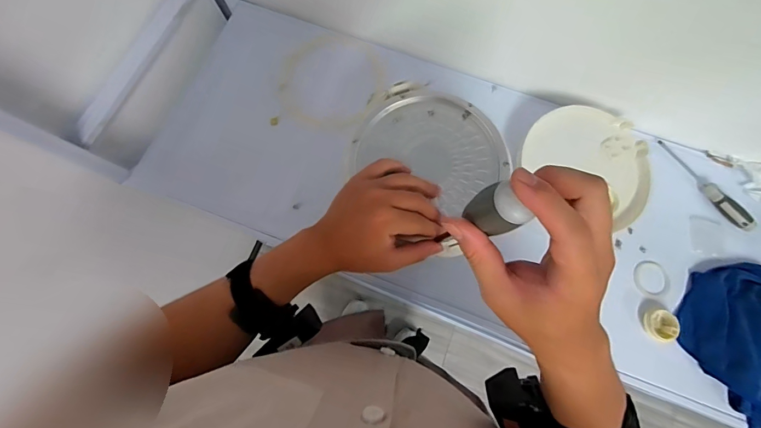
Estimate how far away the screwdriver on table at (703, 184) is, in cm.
64.7
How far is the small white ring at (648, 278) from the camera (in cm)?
61.0
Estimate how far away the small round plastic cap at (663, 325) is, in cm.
57.1
